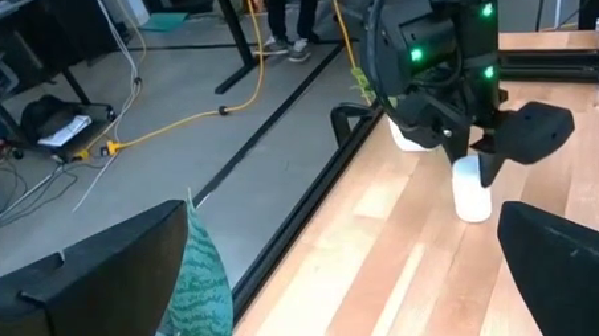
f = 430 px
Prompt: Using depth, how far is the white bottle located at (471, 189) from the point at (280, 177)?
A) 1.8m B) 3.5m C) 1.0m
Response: A)

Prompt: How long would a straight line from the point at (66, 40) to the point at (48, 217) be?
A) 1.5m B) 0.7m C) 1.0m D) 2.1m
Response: D)

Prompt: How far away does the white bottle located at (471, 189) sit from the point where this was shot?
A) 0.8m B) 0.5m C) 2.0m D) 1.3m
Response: B)

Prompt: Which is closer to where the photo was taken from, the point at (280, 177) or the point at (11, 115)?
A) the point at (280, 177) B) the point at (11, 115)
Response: A)

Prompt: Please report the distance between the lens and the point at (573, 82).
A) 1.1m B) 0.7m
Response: B)

